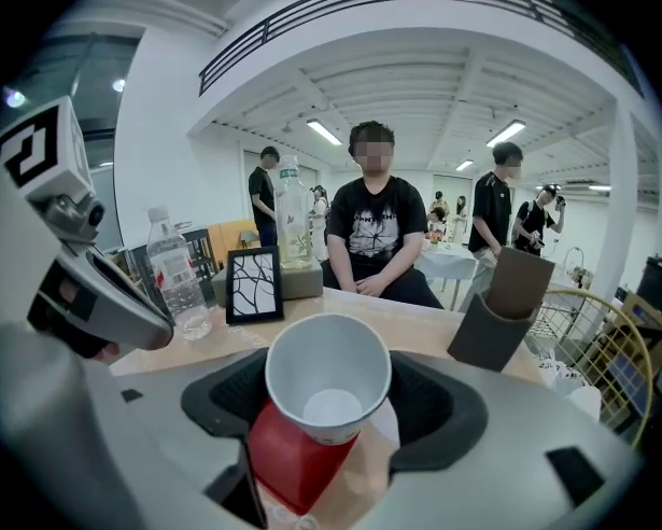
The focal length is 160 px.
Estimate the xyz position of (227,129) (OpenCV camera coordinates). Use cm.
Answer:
(-191.9, -252.9, 221.2)

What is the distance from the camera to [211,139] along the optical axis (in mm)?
2037

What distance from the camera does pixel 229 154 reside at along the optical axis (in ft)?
7.988

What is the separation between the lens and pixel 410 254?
0.668m

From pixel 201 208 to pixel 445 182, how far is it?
21.216ft

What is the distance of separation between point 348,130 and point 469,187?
438.0 centimetres

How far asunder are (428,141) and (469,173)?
2508mm

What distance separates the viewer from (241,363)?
2.94 inches

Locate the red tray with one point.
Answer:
(290, 460)

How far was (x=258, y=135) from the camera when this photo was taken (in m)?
2.800

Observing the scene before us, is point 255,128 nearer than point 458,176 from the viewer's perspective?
Yes

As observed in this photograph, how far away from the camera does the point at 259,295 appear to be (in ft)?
0.953

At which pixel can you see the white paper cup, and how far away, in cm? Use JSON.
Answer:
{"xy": [328, 359], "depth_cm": 12.0}

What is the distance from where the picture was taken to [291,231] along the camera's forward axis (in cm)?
32.3

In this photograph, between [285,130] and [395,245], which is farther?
[285,130]

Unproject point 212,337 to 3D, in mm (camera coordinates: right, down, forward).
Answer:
(-204, 125, 229)

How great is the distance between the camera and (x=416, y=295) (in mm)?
569

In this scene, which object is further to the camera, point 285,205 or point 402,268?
point 402,268

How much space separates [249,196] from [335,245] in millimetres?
3166
